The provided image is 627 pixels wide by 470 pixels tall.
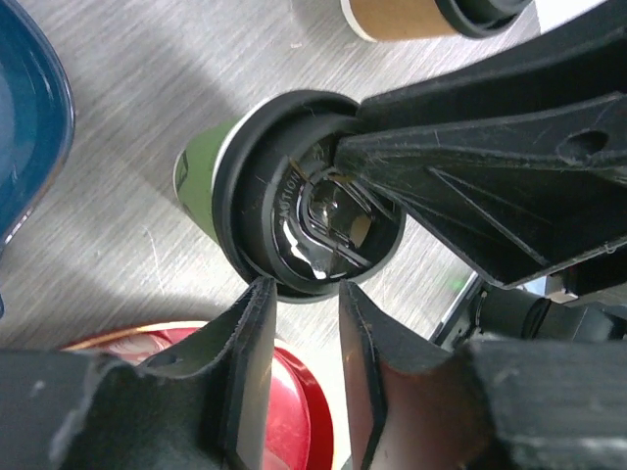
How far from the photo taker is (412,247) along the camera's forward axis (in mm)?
373

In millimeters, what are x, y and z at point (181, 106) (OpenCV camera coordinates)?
(-78, -77, 226)

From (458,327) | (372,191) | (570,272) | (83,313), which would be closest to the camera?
(570,272)

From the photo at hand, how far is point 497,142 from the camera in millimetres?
103

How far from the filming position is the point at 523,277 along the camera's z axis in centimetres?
12.9

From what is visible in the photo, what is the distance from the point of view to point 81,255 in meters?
0.212

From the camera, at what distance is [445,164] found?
0.117m

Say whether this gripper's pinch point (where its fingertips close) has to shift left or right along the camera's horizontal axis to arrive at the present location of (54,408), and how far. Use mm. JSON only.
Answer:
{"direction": "left", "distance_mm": 18}

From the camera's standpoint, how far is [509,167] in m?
0.109

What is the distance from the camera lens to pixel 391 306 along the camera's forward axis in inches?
14.71

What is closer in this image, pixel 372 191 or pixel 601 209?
pixel 601 209

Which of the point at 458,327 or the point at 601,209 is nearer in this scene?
the point at 601,209

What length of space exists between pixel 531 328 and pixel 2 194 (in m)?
0.435

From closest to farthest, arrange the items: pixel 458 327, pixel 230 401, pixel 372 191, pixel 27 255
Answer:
pixel 230 401
pixel 372 191
pixel 27 255
pixel 458 327

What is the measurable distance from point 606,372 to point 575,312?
39.0cm

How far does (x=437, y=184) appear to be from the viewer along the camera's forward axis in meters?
0.127

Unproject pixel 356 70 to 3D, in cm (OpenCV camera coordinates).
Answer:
(3.2, -12.7, 29.2)

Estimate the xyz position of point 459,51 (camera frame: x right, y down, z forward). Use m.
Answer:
(0.136, -0.173, 0.355)

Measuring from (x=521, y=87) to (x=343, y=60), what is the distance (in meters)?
0.190

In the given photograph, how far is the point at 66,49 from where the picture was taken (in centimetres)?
18.9

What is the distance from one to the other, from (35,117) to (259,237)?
0.122 m

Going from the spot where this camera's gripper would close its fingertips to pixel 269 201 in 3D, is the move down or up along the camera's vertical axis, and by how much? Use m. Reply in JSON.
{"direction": "up", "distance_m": 0.030}

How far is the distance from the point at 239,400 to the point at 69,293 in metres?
0.182

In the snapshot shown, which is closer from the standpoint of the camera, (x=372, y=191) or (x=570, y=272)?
(x=570, y=272)

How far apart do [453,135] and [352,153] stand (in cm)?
3.5

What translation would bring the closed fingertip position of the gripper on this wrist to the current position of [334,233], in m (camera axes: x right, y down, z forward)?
(0.011, -0.020, 0.002)

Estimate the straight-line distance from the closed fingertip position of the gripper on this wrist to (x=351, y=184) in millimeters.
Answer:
43
